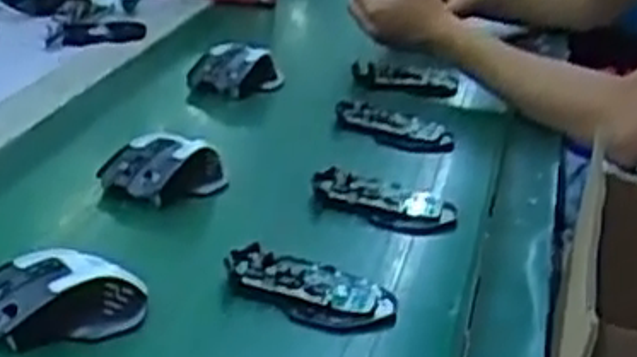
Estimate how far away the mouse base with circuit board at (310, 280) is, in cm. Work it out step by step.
Opposite edges: (224, 262), (396, 316)
Actual span ~ 11.8 cm
Span in pixels = sqrt((396 - 224)**2 + (316 - 262)**2) = 180 px
Focal length ~ 1080 px
Depth = focal length * actual span / span in pixels = 1080 * 11.8 / 180 = 70.8 cm
